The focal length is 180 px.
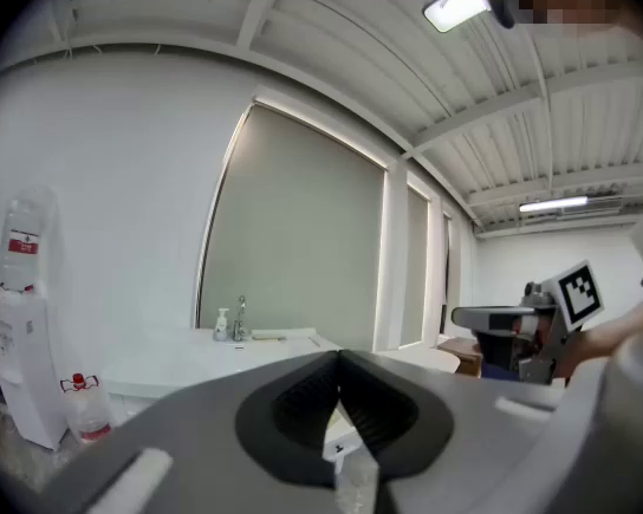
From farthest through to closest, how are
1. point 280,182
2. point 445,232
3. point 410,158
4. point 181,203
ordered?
point 445,232 → point 410,158 → point 280,182 → point 181,203

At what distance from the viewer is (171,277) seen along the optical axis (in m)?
0.768

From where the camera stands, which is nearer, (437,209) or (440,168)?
(440,168)

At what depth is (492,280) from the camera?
9.720ft

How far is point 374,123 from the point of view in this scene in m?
1.510

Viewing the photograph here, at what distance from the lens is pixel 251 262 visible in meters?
1.140

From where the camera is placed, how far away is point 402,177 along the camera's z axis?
1.917 m

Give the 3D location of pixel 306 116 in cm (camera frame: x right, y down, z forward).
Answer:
(-14.8, -128.5, 140.3)

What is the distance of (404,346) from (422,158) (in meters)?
2.371

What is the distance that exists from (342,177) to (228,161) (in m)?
0.991

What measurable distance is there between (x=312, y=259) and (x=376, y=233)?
0.812m

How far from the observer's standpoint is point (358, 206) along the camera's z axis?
1.701 meters

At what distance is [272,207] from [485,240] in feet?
15.176

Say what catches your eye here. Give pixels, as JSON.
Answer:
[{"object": "dispenser", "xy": [23, 345]}, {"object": "bottle", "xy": [85, 407]}]

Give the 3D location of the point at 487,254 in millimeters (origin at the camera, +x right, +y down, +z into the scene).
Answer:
(3797, -105, 3153)

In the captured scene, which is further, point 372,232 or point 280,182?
point 372,232

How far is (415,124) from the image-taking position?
161.6 cm

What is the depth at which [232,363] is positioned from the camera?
75.7 centimetres
